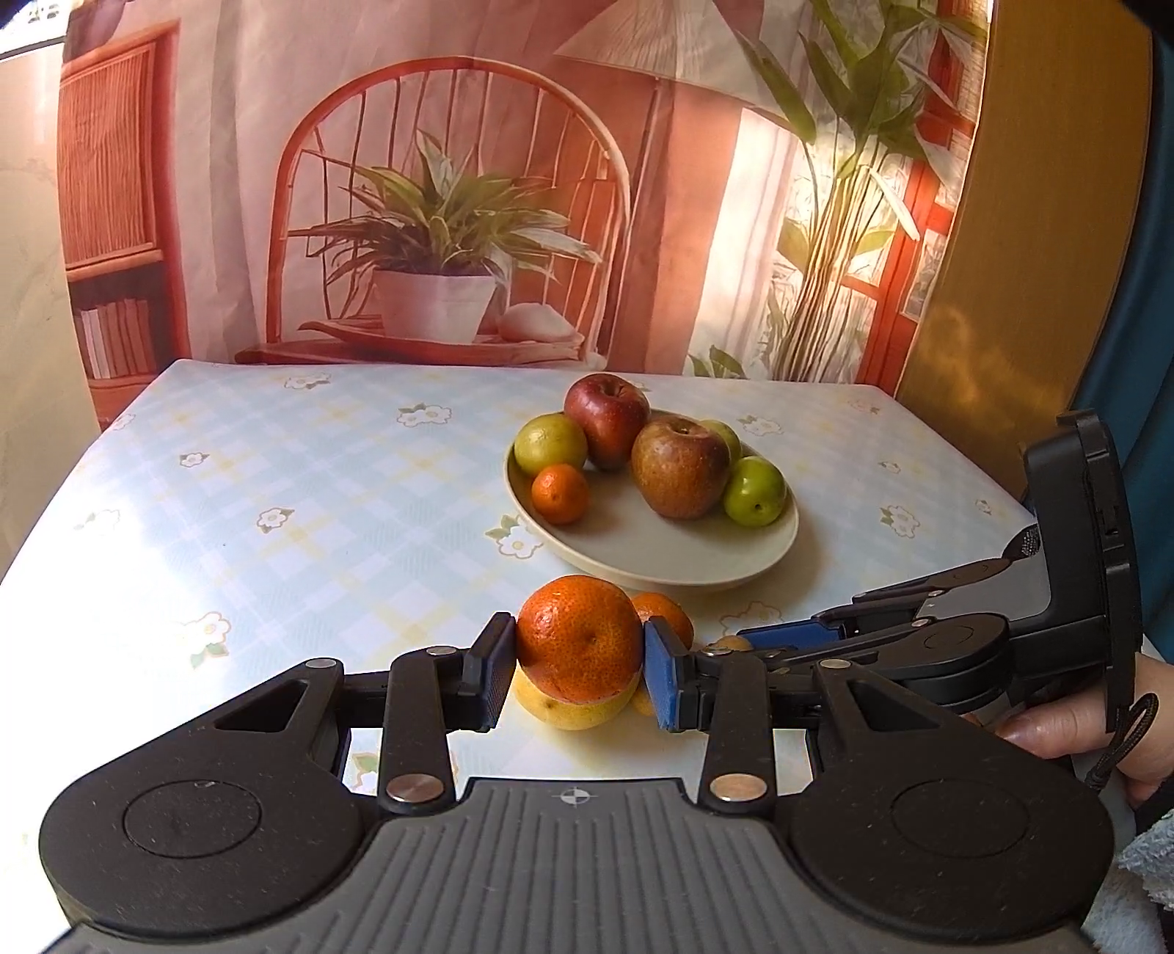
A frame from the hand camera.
Judging sizes from this photo as if everything were the same distance away, would you underestimate or overestimate the size of the small orange at (560, 492) relative to the mandarin at (580, 637)?
=> underestimate
If the items were numbered upward starting from the bottom of the picture, which of the small orange at (560, 492) or the mandarin at (580, 637) gets the larger number?
=> the small orange
For a loop over y counting down from height-1 in top-left-origin pixel coordinates, which is reached first, the small orange at (560, 492) or the mandarin at (580, 637)?
=> the mandarin
